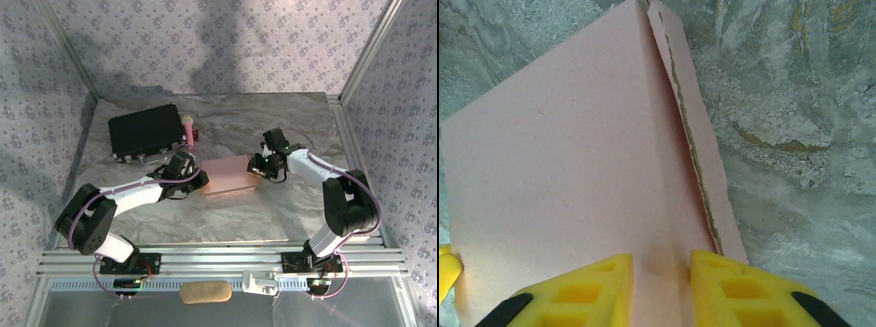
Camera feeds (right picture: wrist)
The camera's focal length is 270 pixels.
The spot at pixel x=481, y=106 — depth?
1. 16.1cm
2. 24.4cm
1.
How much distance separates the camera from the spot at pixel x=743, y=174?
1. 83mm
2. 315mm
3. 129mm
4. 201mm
3.
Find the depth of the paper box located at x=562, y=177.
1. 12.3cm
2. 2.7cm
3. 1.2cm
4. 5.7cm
1.
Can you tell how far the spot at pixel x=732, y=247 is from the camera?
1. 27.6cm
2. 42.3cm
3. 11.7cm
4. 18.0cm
3.
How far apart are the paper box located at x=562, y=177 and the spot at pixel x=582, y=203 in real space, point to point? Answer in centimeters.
1.8cm
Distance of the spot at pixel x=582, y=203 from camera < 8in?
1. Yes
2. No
1.
